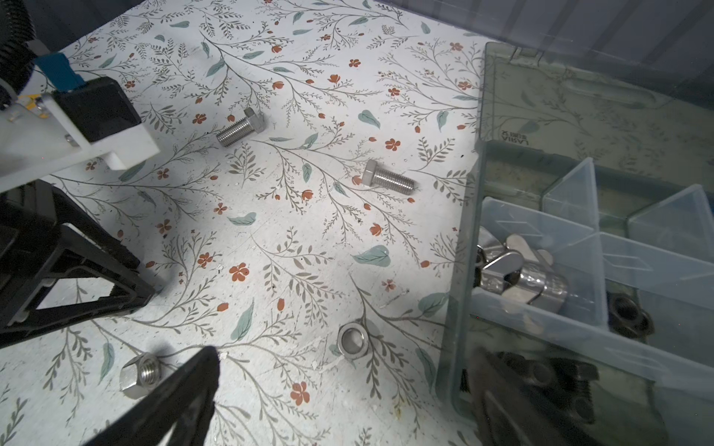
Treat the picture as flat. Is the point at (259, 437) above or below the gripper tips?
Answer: In the picture, the point at (259, 437) is below the gripper tips.
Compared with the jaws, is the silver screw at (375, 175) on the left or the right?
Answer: Right.
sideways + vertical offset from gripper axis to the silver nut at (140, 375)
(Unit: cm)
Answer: Move 14.0 cm left and 8.3 cm down.
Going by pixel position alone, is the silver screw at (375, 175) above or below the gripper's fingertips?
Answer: In the photo, the silver screw at (375, 175) is above the gripper's fingertips.
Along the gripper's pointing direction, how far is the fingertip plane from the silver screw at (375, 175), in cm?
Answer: About 17.3 cm, forward only.
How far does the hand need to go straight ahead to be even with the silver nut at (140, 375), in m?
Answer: Looks like 0.048 m.
